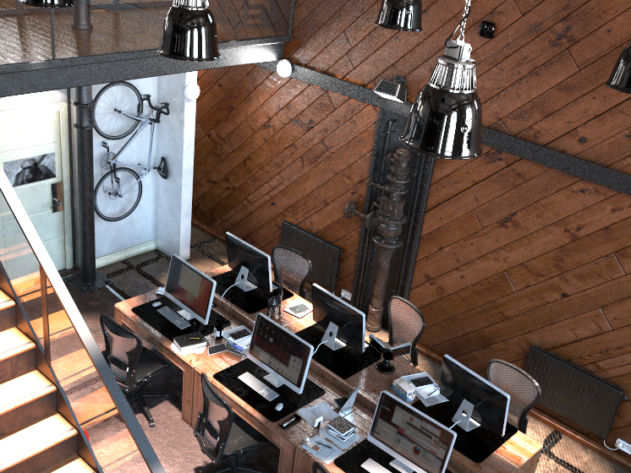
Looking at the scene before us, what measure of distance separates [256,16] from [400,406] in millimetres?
4866

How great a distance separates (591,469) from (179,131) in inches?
243

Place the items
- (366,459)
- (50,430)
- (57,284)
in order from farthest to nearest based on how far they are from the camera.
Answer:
1. (366,459)
2. (50,430)
3. (57,284)

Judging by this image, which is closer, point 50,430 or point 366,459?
point 50,430

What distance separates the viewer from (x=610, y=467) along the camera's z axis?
7.55 meters

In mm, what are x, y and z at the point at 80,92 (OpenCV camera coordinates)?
(-2638, -1621, 8442)

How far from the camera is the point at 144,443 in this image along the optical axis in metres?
4.71

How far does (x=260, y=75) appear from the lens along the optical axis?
31.7ft

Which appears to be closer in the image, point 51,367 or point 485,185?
point 51,367

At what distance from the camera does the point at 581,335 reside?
756cm

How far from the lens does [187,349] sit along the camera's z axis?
23.9 feet

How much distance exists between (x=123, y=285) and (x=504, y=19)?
5.63 metres

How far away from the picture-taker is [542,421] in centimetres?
808

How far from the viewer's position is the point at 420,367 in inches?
344

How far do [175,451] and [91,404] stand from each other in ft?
7.28

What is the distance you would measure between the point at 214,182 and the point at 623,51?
657 centimetres

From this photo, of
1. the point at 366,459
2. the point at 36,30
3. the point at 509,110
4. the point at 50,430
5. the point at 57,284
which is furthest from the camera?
the point at 509,110

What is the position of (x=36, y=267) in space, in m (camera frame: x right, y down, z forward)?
(-1.88, 0.21, 5.07)

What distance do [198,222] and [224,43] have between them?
3628mm

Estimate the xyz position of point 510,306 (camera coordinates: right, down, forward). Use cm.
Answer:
(209, 75, 803)

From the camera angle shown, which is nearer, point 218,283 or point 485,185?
point 485,185

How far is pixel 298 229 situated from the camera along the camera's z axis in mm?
9825

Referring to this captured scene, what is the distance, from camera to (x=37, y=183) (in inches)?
356
